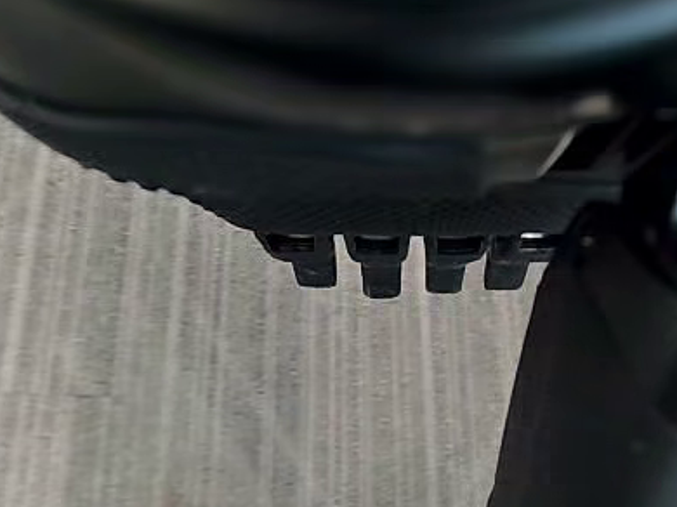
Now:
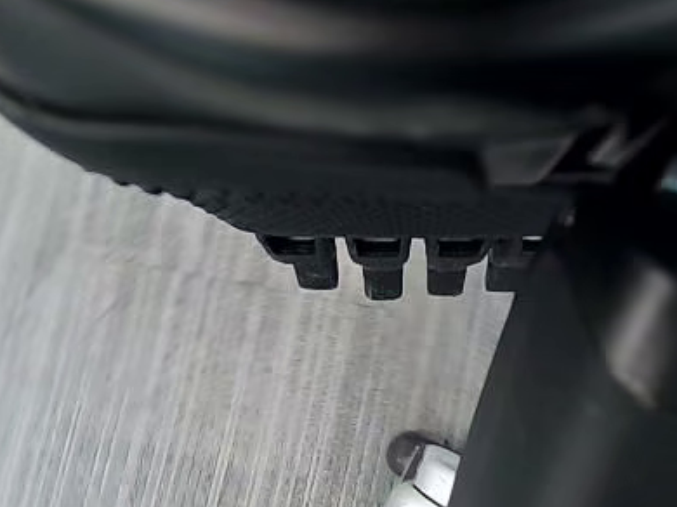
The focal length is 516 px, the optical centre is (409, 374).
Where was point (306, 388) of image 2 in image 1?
[16, 500]
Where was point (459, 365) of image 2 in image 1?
[204, 441]
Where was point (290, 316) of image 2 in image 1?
out of view
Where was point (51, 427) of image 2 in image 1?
out of view
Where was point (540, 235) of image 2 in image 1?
on the gripper
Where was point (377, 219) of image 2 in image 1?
on the gripper
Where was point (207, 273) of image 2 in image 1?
out of view
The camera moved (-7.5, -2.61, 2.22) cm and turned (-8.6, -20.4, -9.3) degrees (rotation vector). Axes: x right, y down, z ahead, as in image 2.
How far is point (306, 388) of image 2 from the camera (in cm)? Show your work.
In image 1: (16, 500)
Lens distortion: small
Without the rotation = (16, 500) rotated by (8.6, 20.4, 9.3) degrees = (249, 366)
Disparity in x = 249 - 306 = -57 px
Pixels from centre = 249 - 409 = -160 px
Depth = (focal length * move right - pixels from centre * move ahead) / disparity = (516 * (-7.5) - (-160) * 2.22) / (-57) = (-3870 - (-355.2)) / (-57) = -3514.8 / (-57) = 61.7 cm
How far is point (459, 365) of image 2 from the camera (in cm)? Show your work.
In image 1: (204, 441)
Lens distortion: small
Without the rotation = (204, 441) rotated by (8.6, 20.4, 9.3) degrees = (396, 344)
Disparity in x = 396 - 459 = -63 px
Pixels from centre = 396 - 409 = -13 px
Depth = (focal length * move right - pixels from centre * move ahead) / disparity = (516 * (-7.5) - (-13) * 2.22) / (-63) = (-3870 - (-28.86)) / (-63) = -3841.14 / (-63) = 61.0 cm
